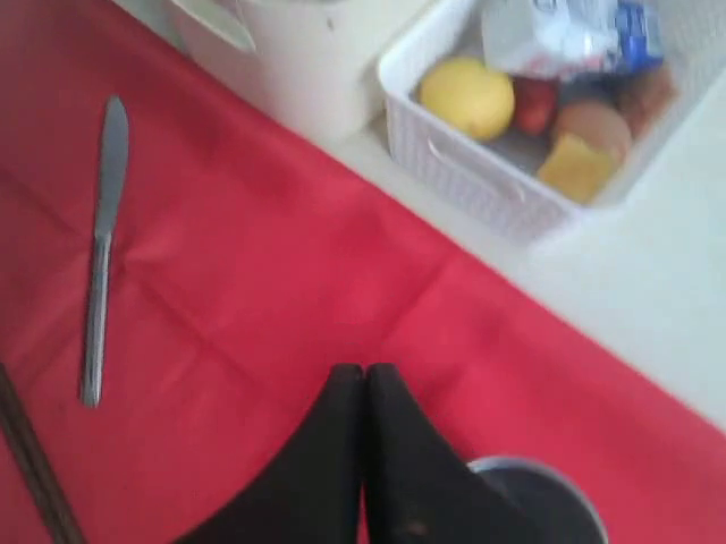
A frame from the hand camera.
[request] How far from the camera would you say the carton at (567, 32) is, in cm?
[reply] About 31.0 cm
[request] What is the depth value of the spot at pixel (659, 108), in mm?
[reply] About 335 mm
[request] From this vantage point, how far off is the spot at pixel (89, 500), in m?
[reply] About 0.302 m
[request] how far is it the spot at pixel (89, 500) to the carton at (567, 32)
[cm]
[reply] About 36.3 cm
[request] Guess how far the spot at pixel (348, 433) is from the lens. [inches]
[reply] About 3.4 in
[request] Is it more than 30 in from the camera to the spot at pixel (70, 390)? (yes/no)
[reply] No
